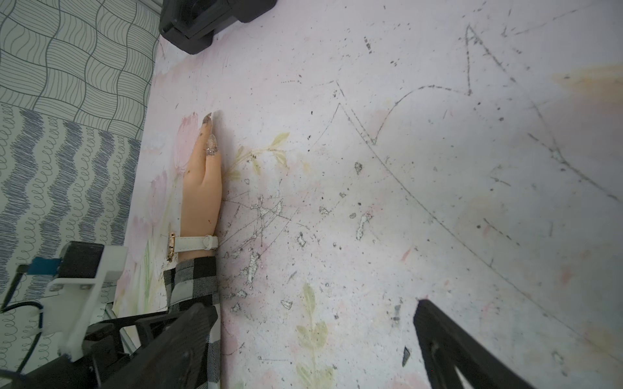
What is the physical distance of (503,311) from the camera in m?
0.129

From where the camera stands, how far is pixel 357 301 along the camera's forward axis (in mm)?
181

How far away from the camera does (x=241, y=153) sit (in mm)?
299

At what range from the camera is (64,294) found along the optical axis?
0.187 meters

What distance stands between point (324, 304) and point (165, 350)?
15.0 centimetres

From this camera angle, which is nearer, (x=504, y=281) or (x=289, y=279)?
(x=504, y=281)

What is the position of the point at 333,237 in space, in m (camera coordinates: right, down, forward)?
(0.023, 0.040, 0.201)

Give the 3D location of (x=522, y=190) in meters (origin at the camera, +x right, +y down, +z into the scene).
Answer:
(0.129, 0.000, 0.131)

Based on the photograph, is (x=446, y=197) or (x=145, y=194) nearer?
(x=446, y=197)

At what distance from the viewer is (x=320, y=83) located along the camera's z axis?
233 millimetres

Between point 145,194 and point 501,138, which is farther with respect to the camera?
point 145,194

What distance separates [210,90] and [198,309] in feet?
1.207

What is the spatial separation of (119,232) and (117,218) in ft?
0.114

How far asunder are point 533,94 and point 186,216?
0.344 m

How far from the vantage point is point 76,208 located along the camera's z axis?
48.9 cm

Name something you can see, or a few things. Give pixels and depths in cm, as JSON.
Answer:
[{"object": "watch", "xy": [189, 243], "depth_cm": 27.1}]

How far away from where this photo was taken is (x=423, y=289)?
0.155m

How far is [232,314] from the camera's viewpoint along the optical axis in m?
0.268
